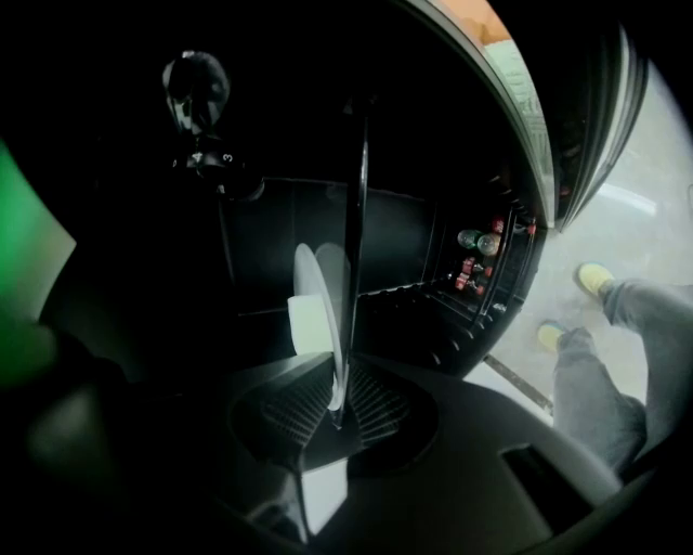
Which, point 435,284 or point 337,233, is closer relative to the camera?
point 337,233

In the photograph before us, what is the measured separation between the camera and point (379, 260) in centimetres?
41.5

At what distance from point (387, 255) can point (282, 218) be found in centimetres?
26.9

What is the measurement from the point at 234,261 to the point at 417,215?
1.454 ft

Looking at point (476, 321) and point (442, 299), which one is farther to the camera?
point (442, 299)

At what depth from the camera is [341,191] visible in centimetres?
29.8

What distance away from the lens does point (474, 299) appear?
440 mm

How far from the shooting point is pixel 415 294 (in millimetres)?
463

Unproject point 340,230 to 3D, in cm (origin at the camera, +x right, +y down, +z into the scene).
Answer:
(-1.1, -9.1, 33.0)

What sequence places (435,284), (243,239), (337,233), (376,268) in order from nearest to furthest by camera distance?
1. (243,239)
2. (337,233)
3. (376,268)
4. (435,284)

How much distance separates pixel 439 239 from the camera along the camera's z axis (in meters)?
0.47

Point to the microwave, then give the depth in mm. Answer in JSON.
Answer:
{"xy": [406, 233], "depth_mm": 416}

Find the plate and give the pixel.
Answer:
(316, 284)

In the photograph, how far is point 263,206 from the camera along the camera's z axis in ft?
0.84

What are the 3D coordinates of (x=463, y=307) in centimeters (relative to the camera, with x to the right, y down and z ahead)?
(34.2, 9.6, 41.1)

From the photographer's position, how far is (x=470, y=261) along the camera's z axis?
0.46 m

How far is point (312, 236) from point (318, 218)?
1.49 inches

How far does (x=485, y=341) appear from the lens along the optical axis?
0.954ft

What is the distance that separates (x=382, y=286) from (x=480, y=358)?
0.29 meters
